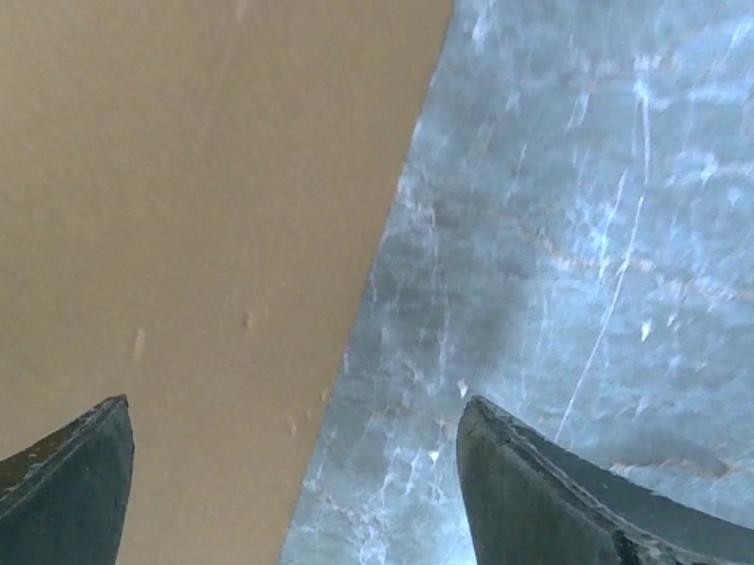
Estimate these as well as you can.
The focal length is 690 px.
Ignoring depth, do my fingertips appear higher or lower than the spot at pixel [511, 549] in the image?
In the image, the fingertips appear higher than the spot at pixel [511, 549].

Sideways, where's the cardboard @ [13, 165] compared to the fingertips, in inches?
Probably 2.3 in to the left.

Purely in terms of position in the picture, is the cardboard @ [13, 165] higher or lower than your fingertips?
In the picture, the cardboard @ [13, 165] appears higher than the fingertips.

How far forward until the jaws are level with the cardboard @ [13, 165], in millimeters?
About 34 mm.

